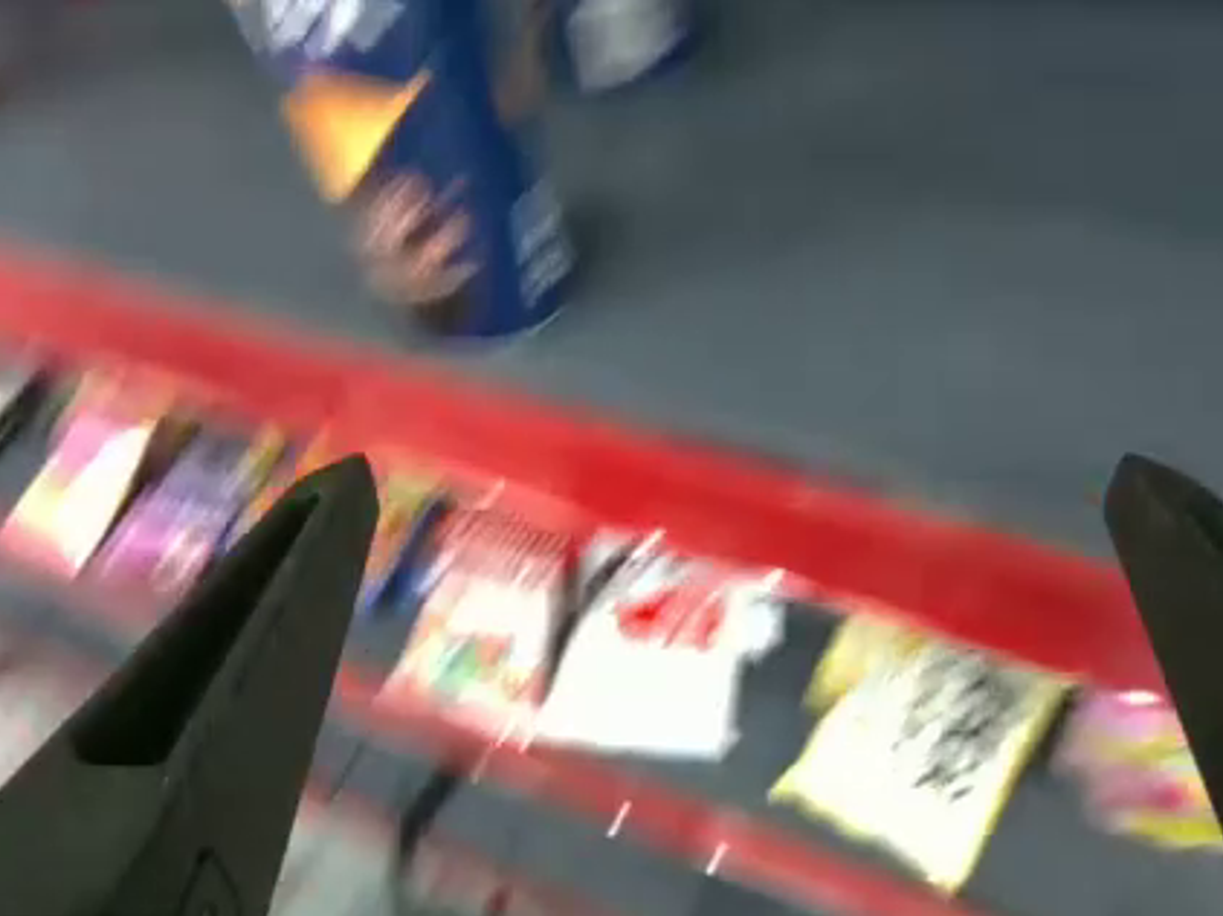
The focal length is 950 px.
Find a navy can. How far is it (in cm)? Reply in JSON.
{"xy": [624, 56], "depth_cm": 40.3}
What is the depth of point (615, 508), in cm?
30.8
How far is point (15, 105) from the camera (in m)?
0.483
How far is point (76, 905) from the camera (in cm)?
6.7
